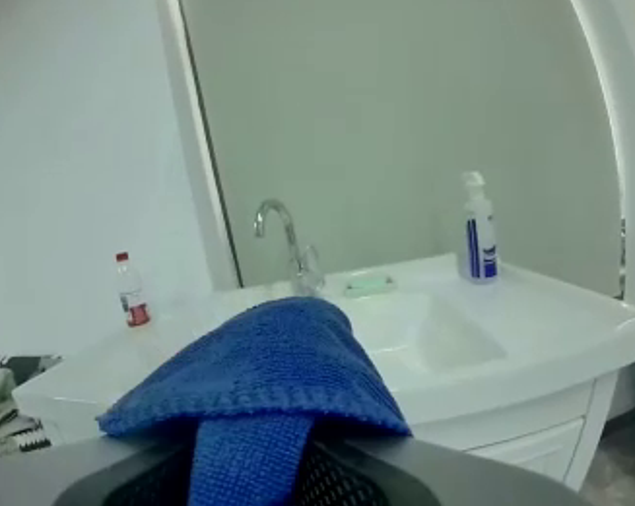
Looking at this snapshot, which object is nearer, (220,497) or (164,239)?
(220,497)

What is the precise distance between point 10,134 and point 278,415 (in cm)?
153.4

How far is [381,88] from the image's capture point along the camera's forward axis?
0.884 metres

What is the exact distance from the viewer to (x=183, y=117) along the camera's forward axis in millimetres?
806

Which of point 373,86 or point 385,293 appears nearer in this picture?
point 385,293

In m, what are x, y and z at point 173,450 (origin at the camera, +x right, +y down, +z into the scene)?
(-0.036, 0.053, 0.062)

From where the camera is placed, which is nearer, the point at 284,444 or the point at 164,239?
the point at 284,444

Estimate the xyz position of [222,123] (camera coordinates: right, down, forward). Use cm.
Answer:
(-30.7, -44.6, 91.1)

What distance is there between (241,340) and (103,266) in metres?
1.013

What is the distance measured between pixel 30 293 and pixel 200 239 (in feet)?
2.835

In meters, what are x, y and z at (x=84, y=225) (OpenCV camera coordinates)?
(-0.799, -0.104, 0.814)

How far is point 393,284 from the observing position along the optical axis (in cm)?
67.7

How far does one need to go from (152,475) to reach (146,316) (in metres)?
0.730

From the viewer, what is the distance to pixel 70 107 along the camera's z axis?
76.3 centimetres

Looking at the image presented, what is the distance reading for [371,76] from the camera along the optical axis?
880 mm

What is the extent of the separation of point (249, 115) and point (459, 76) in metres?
0.699

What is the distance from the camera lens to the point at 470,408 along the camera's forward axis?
0.938 feet

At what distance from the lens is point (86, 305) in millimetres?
847

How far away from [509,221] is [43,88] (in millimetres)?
1776

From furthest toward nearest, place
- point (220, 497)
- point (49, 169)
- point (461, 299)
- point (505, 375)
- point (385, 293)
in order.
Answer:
point (49, 169)
point (385, 293)
point (461, 299)
point (505, 375)
point (220, 497)

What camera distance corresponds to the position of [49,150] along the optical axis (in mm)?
781

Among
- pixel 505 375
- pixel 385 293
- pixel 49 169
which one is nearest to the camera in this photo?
pixel 505 375

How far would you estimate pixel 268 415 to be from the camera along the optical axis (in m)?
0.074
